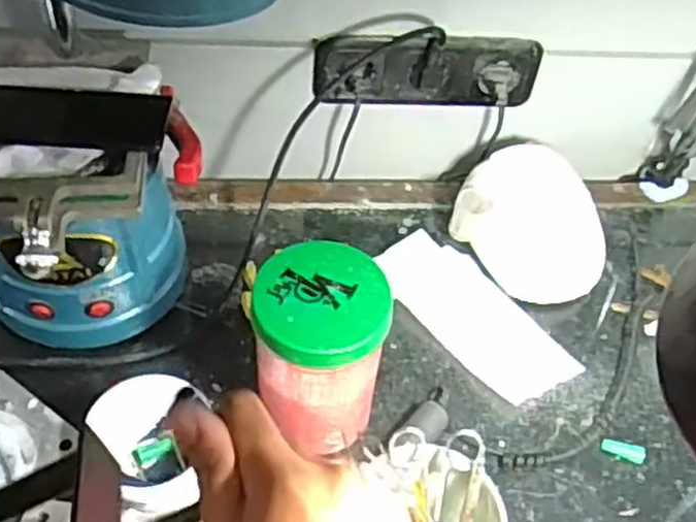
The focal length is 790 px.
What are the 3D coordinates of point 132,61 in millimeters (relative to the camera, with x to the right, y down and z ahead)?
(-178, -164, 646)

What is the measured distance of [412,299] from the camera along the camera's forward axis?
72.9cm

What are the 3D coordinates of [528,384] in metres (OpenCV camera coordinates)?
(0.156, 0.107, 0.684)

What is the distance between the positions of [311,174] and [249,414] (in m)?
0.53

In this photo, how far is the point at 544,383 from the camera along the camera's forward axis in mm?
685

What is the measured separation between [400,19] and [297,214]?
0.704ft

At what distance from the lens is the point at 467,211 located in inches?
29.01

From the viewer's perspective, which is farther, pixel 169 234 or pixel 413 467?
pixel 169 234

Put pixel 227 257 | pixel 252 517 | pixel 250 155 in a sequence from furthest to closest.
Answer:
pixel 250 155
pixel 227 257
pixel 252 517

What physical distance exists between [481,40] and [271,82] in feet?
0.68

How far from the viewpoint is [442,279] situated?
0.75 metres

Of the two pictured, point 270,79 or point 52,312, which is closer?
point 52,312

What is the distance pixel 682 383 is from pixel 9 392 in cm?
50.6

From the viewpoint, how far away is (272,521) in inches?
11.98

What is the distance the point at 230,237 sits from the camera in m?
0.76

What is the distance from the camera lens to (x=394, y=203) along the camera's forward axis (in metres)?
0.81

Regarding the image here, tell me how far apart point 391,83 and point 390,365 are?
0.28 m

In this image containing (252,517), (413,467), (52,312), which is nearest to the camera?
(252,517)

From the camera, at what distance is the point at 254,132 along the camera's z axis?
821mm

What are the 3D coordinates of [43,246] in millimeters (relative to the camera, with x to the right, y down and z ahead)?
(-209, -10, 536)

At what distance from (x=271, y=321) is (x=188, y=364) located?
181 mm

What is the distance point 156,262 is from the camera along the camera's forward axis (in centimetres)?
65.6

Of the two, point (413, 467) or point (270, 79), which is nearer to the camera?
point (413, 467)
